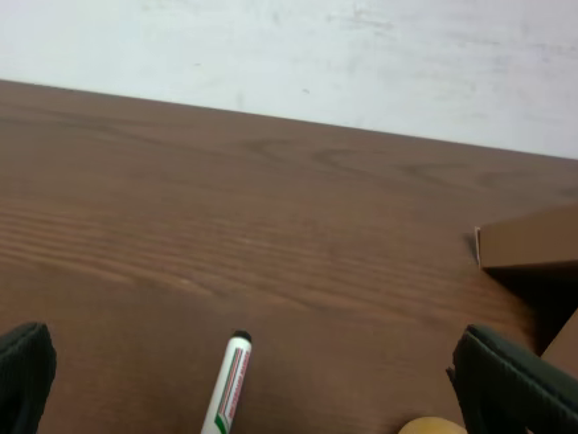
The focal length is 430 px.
Query: From the wrist camera view, how far is the white whiteboard marker @ (x=238, y=349) from the fingertips?
1: 0.185 metres
2: 0.086 metres
Result: 1: 0.185 metres
